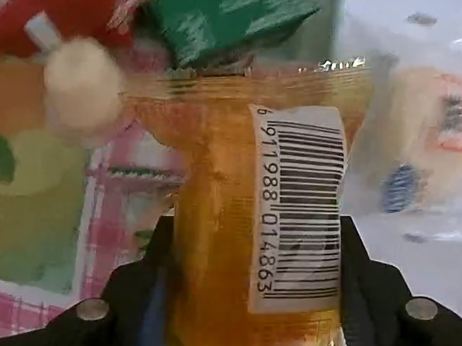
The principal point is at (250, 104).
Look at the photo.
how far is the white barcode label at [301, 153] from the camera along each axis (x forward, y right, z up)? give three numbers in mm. (104, 12, -9)
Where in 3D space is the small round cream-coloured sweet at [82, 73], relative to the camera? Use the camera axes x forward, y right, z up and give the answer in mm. (157, -65, 17)
